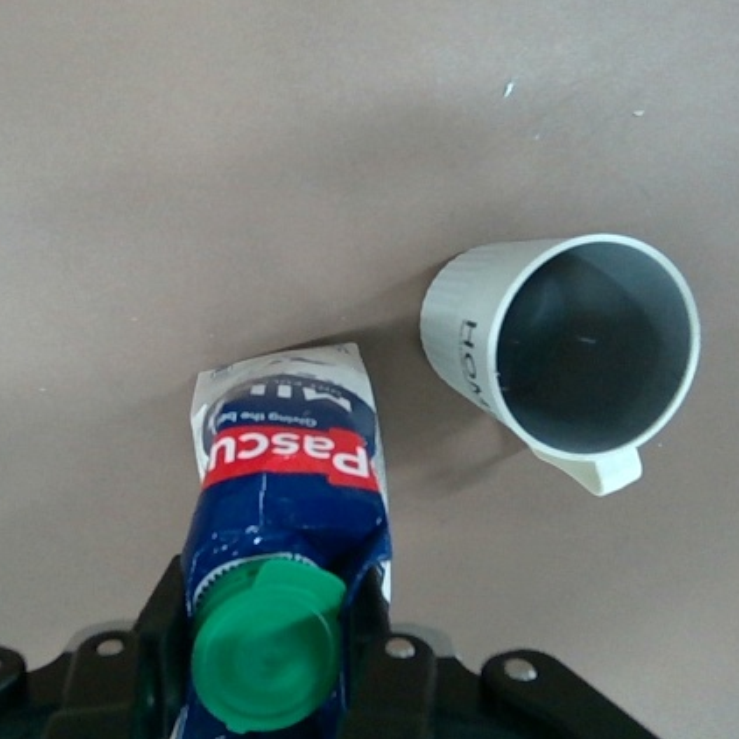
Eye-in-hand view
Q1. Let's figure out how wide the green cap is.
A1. That'd be about 28 millimeters.

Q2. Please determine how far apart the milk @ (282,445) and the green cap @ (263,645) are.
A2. Somewhere around 50 millimeters.

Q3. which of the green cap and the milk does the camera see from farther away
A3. The milk lies farther out.

